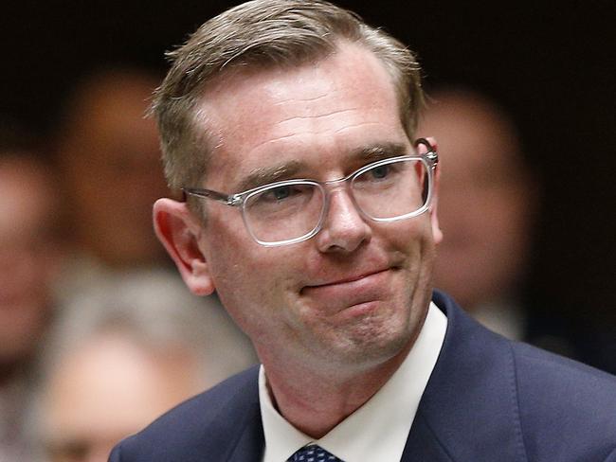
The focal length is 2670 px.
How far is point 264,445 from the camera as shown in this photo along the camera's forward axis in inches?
229

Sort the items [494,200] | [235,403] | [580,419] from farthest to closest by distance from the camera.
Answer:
1. [494,200]
2. [235,403]
3. [580,419]

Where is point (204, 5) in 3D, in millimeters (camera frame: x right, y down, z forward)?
(-395, -859, 10133)

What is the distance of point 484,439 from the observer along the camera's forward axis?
5059 millimetres

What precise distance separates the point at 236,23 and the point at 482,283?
3623mm

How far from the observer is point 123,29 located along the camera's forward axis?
1013 centimetres

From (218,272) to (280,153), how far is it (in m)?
0.50

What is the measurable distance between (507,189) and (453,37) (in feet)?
2.89

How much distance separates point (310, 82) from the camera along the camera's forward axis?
537 cm

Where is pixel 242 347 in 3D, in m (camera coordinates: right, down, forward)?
(-0.23, 0.40, 9.21)

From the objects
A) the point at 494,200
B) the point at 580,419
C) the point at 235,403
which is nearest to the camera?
the point at 580,419

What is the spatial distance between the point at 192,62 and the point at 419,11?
452cm

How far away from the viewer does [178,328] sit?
9047 mm

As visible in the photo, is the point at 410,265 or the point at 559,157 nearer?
the point at 410,265

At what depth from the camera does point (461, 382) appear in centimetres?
534

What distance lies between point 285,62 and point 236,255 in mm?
411

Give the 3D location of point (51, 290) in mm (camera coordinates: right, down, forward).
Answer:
(-912, 211, 9484)

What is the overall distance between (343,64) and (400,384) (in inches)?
26.2

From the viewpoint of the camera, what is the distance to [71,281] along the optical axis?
9.50 metres

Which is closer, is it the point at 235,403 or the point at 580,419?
the point at 580,419

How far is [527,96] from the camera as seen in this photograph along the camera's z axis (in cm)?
985

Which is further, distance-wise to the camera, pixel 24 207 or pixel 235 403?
pixel 24 207

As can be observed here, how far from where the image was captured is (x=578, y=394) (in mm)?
5086
